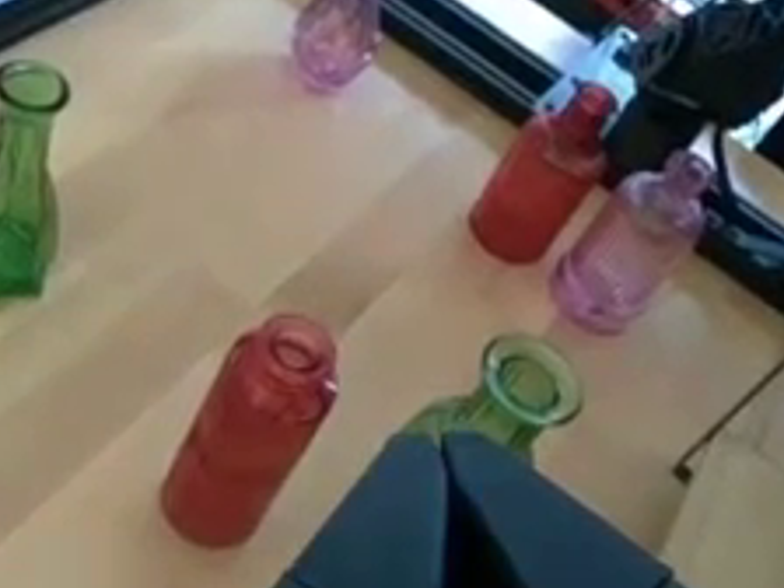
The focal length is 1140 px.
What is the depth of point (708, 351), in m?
0.782
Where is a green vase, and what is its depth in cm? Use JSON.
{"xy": [1, 236], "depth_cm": 58.3}
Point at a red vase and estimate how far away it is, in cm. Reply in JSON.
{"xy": [271, 393], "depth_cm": 47.6}
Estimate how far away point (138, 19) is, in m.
0.802
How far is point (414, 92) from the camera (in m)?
0.862
